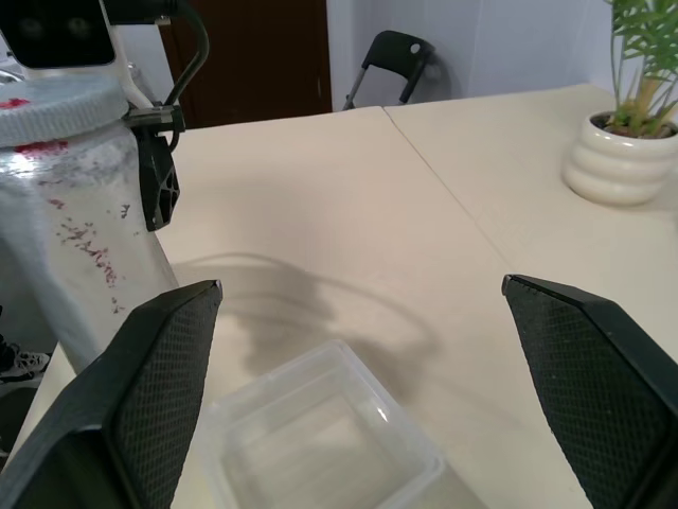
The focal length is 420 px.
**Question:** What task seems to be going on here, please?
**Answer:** Apparently reaching for a plastic container

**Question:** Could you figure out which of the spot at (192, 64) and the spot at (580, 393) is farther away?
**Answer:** The spot at (192, 64).

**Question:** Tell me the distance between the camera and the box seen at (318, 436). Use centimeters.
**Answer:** 25.8 centimetres.

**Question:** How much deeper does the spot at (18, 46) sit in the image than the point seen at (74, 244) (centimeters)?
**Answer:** 3.5 centimetres.

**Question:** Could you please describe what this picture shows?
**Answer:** Two black gripper fingers reach over a pale table toward a clear plastic container, with part of a white robot arm on the left and a potted plant and a dark chair in the background.

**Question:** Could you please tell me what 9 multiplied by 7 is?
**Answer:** 63

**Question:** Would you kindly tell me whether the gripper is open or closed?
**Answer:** It is open.

